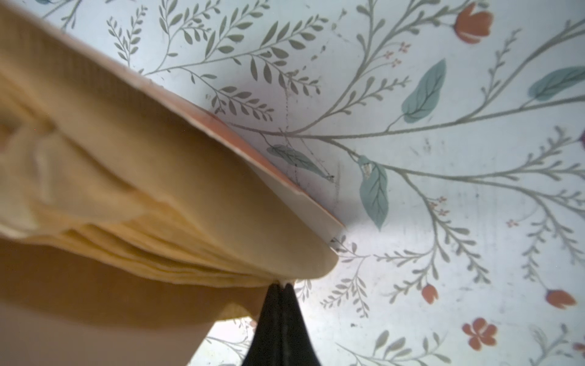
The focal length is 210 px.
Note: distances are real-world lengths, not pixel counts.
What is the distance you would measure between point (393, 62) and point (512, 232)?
0.333 ft

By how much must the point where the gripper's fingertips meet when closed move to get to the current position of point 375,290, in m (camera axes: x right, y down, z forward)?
(0.057, 0.012, 0.028)

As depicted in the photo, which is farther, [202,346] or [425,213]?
[202,346]

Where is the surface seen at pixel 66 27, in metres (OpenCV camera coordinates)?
(-0.162, -0.106, 0.153)

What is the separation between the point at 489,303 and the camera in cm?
10.9

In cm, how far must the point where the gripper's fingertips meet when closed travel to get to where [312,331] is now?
6.3

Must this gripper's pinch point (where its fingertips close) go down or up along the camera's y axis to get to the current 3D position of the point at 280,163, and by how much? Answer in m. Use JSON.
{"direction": "up", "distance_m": 0.059}

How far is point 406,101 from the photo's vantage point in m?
0.109

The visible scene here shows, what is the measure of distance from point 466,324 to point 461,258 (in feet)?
0.115

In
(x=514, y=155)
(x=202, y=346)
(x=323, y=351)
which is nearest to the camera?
(x=514, y=155)

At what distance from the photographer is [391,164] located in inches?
4.47

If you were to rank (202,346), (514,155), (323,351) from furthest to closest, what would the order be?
(202,346) → (323,351) → (514,155)

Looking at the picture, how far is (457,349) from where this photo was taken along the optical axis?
11.5 cm

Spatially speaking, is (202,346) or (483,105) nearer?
(483,105)

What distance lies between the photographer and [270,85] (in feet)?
0.407

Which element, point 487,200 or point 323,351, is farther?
point 323,351

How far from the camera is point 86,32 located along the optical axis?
15.0cm

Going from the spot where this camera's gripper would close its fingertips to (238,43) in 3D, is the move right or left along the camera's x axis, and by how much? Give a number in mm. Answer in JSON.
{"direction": "left", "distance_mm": 26}

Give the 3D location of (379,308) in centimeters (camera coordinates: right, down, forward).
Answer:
(5.9, 7.3, 12.3)

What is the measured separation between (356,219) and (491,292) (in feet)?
0.250

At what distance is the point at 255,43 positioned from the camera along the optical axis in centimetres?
12.4

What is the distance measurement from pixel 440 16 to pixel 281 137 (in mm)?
97

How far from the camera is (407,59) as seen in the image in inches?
4.20

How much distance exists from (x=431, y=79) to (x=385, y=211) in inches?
2.71

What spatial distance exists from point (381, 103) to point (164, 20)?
5.78 inches

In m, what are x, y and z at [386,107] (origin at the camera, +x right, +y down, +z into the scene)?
(0.057, -0.036, 0.111)

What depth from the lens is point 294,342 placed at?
62 mm
